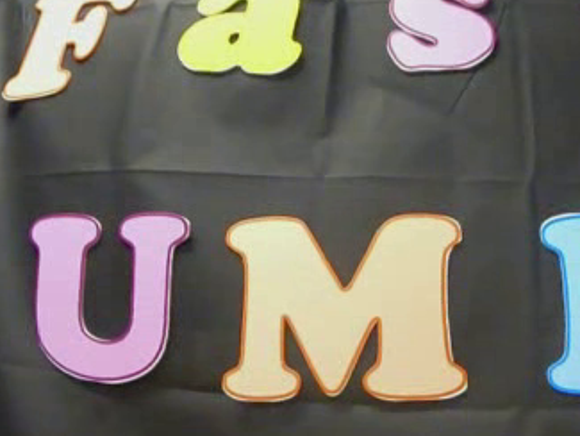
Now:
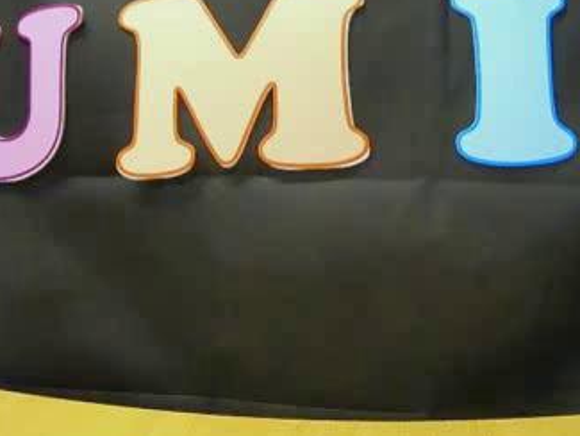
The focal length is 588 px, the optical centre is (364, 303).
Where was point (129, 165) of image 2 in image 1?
[234, 386]
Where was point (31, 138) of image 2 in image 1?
[132, 345]
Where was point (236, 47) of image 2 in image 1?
[342, 280]
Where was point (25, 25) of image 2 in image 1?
[129, 229]
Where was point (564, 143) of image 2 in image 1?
out of view
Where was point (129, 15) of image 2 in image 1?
[236, 235]
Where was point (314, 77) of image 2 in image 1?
[416, 314]
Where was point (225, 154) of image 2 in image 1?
[331, 384]
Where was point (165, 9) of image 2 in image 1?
[271, 234]
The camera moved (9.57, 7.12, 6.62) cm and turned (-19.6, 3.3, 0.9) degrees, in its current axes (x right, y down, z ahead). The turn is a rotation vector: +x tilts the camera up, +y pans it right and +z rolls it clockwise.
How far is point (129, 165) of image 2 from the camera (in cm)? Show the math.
Match in image 1: (234, 386)
Lens distortion: too large to triangulate
Estimated depth: about 80.6 cm
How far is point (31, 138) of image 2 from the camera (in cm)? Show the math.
Match in image 1: (132, 345)
Lens distortion: too large to triangulate
Estimated depth: about 80.4 cm
